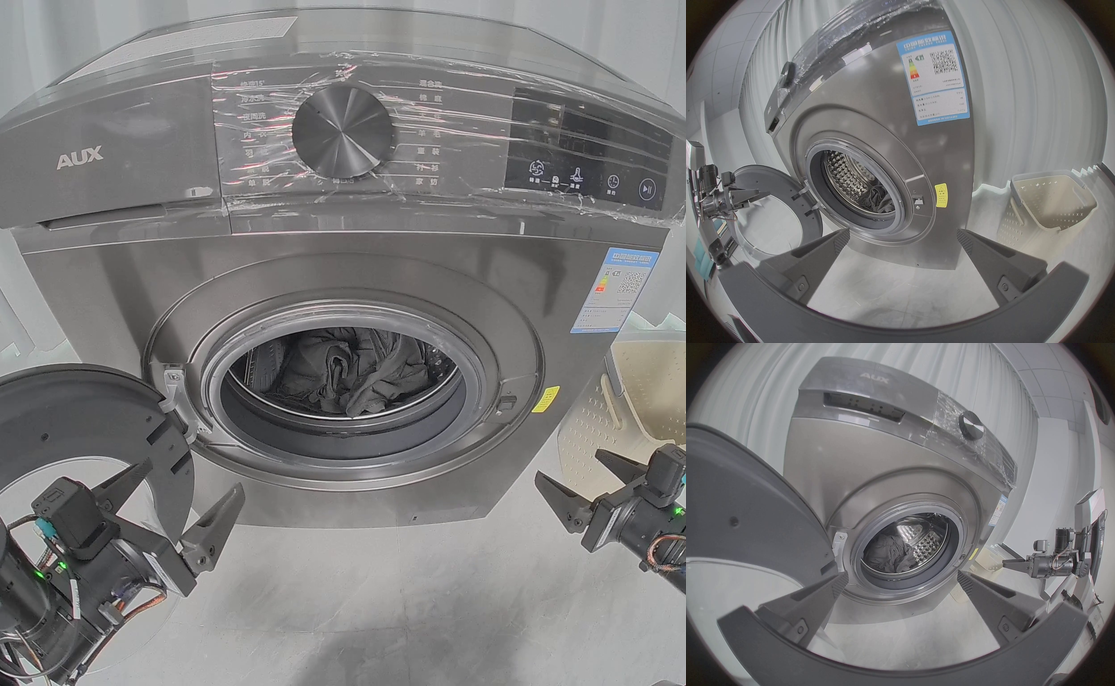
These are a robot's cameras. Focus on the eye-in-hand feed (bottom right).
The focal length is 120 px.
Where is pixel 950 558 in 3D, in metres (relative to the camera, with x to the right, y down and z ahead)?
(0.171, 0.153, 0.359)

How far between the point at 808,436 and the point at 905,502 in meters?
0.195

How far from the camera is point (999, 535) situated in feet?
5.374

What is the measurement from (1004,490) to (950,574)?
34.8 cm

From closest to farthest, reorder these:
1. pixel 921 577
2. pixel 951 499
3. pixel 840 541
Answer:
pixel 840 541, pixel 951 499, pixel 921 577

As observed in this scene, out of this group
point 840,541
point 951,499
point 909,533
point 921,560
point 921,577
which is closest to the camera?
point 840,541

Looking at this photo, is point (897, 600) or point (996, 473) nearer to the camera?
point (996, 473)

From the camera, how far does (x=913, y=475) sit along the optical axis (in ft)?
0.638

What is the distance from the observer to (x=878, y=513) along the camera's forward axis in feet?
0.689

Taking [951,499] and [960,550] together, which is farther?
[960,550]

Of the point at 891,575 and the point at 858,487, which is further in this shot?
the point at 891,575

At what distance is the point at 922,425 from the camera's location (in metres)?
0.151

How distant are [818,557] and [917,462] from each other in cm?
20.5

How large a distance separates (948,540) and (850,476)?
0.336 meters

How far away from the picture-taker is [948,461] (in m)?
0.193

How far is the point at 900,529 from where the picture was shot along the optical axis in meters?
0.609

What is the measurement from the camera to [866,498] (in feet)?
0.623

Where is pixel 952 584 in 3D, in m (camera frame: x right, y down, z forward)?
(0.235, 0.315, 0.438)

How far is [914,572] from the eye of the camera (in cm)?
41.8

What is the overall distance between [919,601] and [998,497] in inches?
19.32

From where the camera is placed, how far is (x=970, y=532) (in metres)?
0.320

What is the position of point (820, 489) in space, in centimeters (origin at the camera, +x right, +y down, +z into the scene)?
(-12.2, -3.7, 15.7)

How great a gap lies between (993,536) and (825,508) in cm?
215.9
